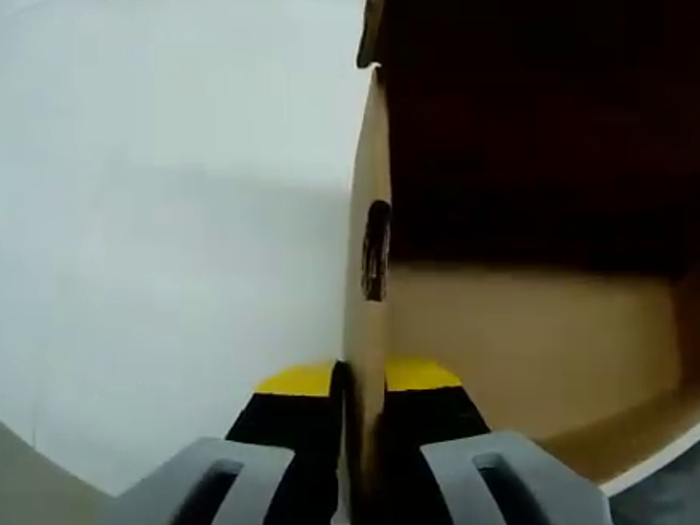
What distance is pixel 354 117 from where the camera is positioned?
0.222 metres

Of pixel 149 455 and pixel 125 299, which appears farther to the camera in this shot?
pixel 125 299

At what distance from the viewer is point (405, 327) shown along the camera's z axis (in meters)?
0.163

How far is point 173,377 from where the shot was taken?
0.149m

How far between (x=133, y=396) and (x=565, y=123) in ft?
0.835

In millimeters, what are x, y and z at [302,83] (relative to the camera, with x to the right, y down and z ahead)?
(-37, -135, 230)

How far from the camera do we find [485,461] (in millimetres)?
60

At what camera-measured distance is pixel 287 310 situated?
6.67 inches

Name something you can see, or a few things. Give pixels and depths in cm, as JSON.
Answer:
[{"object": "table", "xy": [126, 192], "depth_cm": 18.2}, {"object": "box", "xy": [541, 319], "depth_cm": 16.9}]

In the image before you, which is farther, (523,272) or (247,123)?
(247,123)

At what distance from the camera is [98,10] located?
0.271m

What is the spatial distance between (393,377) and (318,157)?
0.153 metres

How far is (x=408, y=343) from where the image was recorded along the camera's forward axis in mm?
160

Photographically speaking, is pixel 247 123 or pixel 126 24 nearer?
pixel 247 123

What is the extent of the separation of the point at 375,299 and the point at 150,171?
182 mm

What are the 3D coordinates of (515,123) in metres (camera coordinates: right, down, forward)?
(0.076, -0.060, 0.131)

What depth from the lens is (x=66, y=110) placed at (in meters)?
0.202

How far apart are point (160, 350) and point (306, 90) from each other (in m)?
0.203
